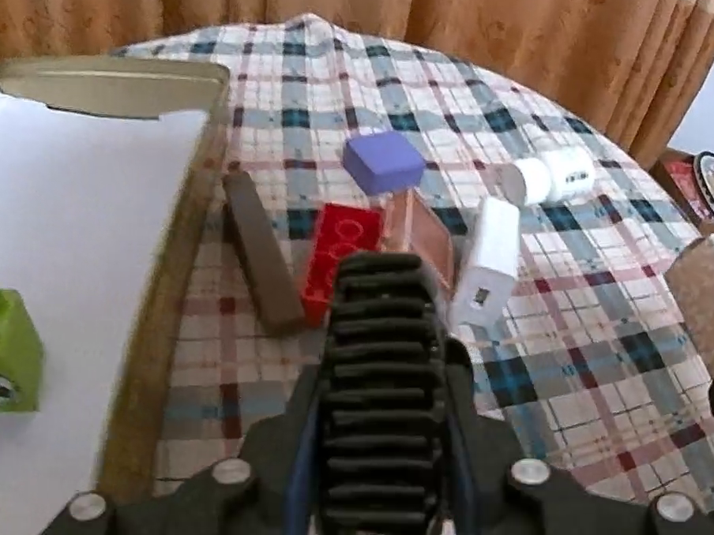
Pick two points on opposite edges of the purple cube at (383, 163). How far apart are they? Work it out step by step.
Actual size ≈ 4.9 cm
Edges: (344, 168), (424, 159)
Apparent size = √((424 − 344)² + (168 − 159)²) = 81 px
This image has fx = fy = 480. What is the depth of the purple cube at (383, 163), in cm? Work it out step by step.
Depth = focal length × actual size ÷ apparent size = 480 × 4.9 ÷ 81 = 29.0 cm
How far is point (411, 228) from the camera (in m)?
0.213
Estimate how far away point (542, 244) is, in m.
0.278
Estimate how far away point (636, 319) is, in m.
0.243
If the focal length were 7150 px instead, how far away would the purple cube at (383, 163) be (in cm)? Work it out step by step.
Depth = focal length × actual size ÷ apparent size = 7150 × 4.9 ÷ 81 = 432.5 cm
